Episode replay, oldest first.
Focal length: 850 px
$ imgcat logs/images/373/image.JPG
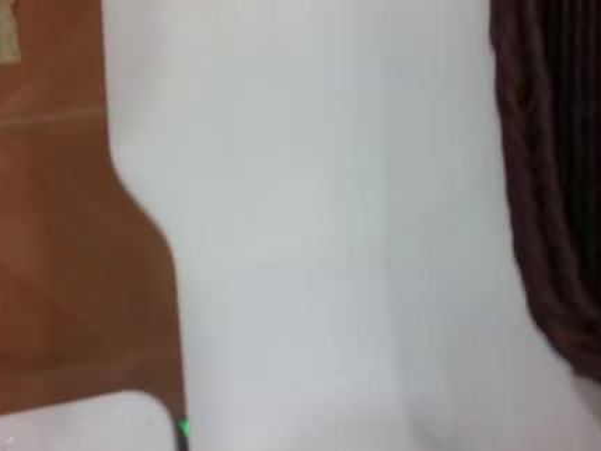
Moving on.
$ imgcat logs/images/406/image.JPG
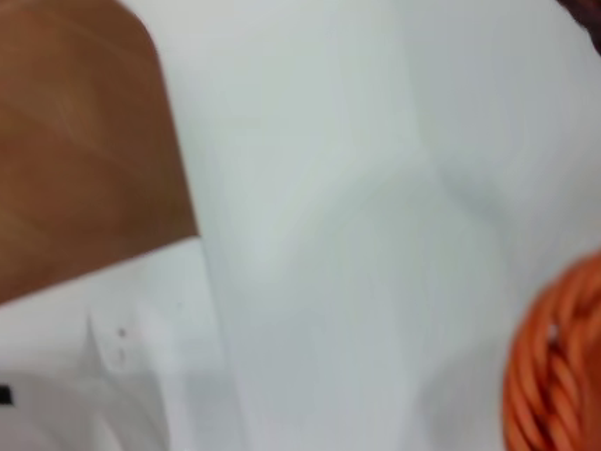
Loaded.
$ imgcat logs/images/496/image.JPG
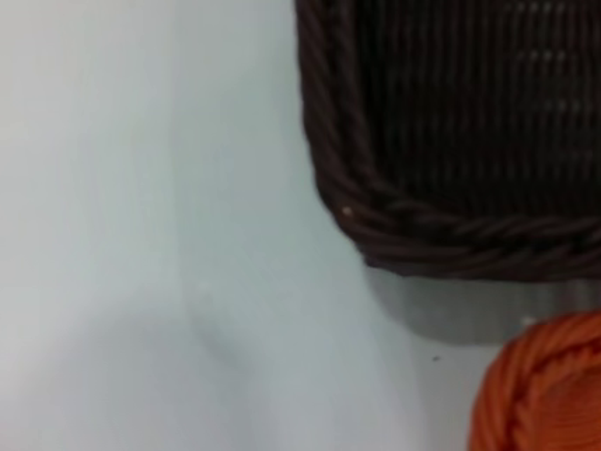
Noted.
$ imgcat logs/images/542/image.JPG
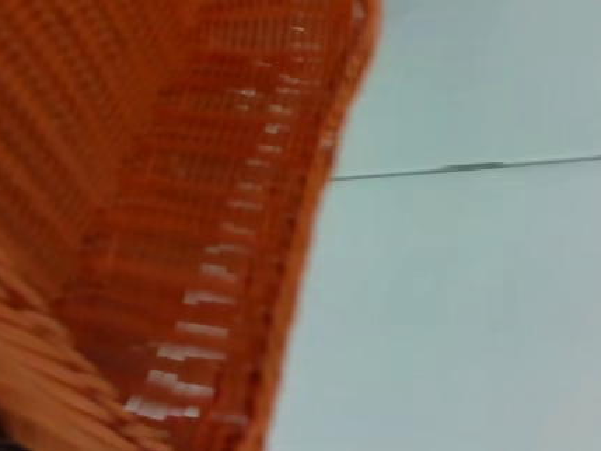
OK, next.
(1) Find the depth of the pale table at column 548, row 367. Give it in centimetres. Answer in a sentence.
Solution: It's roughly 53.1 centimetres from the lens.
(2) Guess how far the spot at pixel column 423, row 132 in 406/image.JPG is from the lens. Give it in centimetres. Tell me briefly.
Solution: Around 27.6 centimetres.
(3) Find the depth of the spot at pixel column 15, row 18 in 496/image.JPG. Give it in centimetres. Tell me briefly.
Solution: Looks like 31.7 centimetres.
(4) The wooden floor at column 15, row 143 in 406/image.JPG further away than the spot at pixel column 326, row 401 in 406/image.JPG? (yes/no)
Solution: Yes
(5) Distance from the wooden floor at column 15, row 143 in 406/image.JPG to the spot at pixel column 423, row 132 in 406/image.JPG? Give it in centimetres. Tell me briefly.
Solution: Looks like 99.9 centimetres.
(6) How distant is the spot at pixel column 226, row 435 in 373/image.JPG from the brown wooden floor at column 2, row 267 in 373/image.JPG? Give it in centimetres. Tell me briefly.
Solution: About 93.1 centimetres apart.
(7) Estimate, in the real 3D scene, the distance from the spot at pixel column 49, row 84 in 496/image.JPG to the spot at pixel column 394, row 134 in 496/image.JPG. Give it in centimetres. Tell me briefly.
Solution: 12.6 centimetres
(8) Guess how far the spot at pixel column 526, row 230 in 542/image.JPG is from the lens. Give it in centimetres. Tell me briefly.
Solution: Somewhere near 58.3 centimetres.
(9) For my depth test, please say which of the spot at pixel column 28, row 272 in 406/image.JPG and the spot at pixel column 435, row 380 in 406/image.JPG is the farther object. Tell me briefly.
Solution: The spot at pixel column 28, row 272 in 406/image.JPG, I'd say.
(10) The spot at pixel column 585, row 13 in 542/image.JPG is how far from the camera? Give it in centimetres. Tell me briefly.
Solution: Estimated at 65.7 centimetres.
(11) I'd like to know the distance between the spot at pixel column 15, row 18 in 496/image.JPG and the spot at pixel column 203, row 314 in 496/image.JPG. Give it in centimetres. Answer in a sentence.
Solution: I get 13.0 centimetres.
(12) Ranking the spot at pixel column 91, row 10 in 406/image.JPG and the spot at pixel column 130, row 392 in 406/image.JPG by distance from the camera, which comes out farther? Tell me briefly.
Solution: the spot at pixel column 91, row 10 in 406/image.JPG
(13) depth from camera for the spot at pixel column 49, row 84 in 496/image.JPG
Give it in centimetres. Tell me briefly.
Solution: Depth: 31.1 centimetres.
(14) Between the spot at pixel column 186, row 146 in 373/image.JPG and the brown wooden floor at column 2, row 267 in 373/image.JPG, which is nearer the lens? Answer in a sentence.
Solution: The spot at pixel column 186, row 146 in 373/image.JPG is closer.
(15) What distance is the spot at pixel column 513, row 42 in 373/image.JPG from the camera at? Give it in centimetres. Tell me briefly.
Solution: Looks like 26.3 centimetres.
